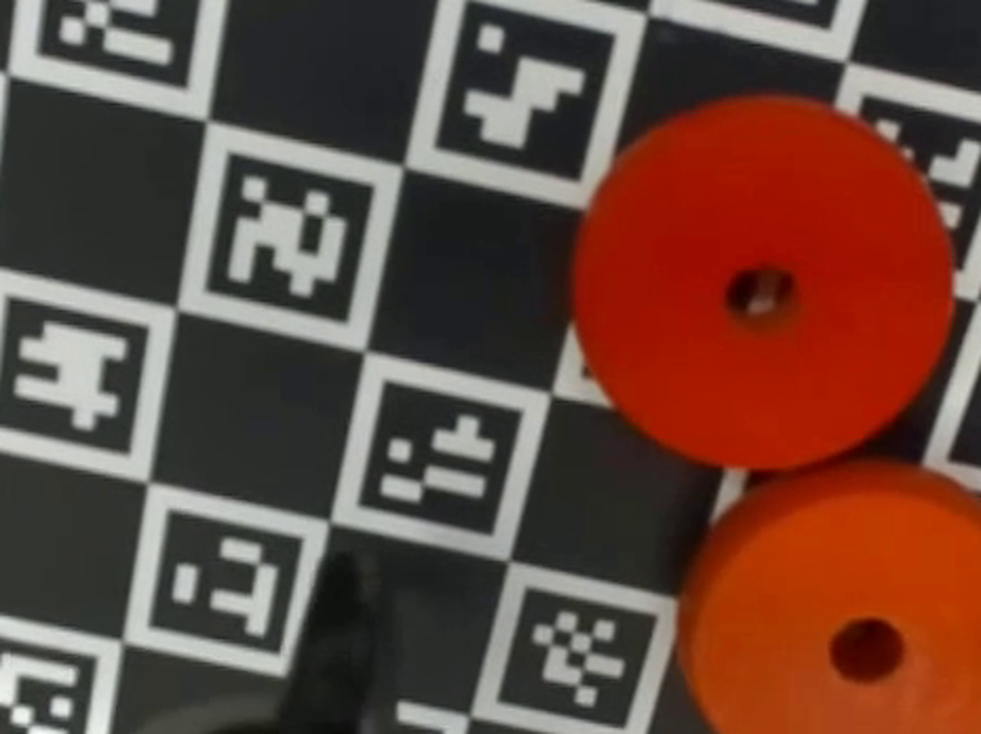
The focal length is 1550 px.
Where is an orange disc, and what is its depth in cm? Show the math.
Location: (764, 302)
Endpoints: (572, 282), (950, 282)
Apparent size = 950 - 572 = 378 px
True size ≈ 3.6 cm
Depth = focal length × true size / apparent size = 1550 × 3.6 / 378 = 14.8 cm
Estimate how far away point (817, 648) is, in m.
0.160
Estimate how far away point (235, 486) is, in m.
0.166
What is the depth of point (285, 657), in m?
0.173
